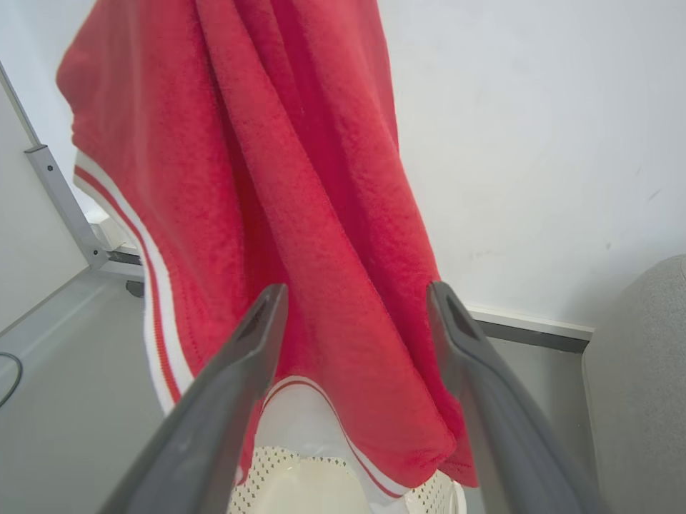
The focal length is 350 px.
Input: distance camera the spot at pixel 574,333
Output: Approx. 60.7 centimetres.
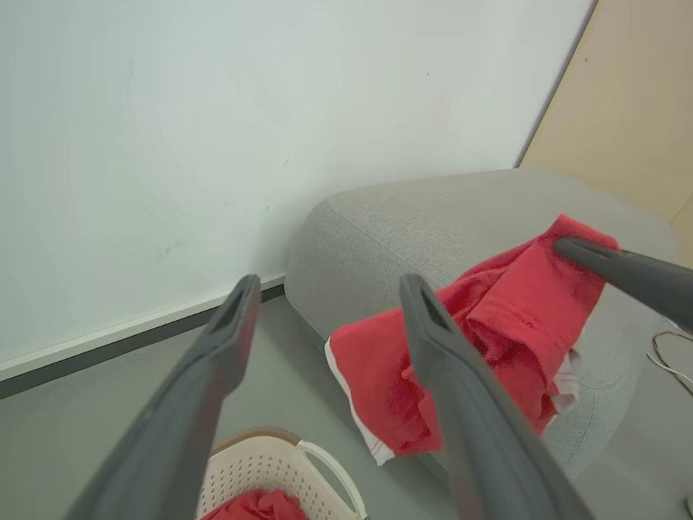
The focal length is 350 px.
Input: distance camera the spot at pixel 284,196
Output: Approx. 71.4 centimetres.
